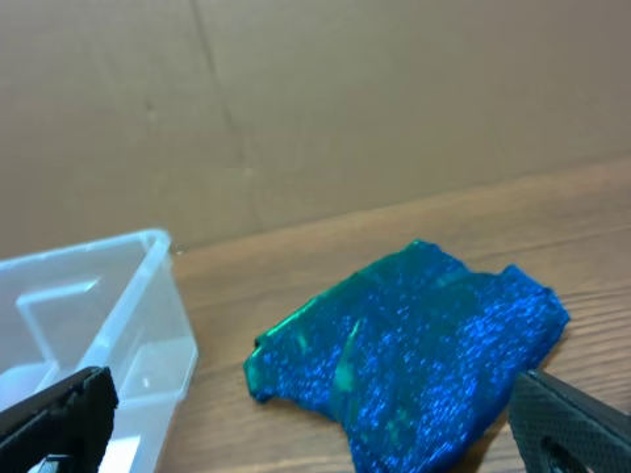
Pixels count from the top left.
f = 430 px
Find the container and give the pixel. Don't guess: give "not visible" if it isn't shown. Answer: <54, 315>
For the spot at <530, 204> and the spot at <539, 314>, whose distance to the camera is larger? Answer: Measured from the camera, the farther of the spot at <530, 204> and the spot at <539, 314> is the spot at <530, 204>.
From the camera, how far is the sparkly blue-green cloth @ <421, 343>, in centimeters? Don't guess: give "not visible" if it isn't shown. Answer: The camera sees the sparkly blue-green cloth @ <421, 343> at a depth of 32.4 centimetres.
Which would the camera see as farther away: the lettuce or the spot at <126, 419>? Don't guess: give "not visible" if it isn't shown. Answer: not visible
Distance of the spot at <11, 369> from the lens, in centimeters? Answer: The depth of the spot at <11, 369> is 48.0 centimetres.
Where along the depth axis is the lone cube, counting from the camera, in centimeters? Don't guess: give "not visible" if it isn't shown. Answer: not visible
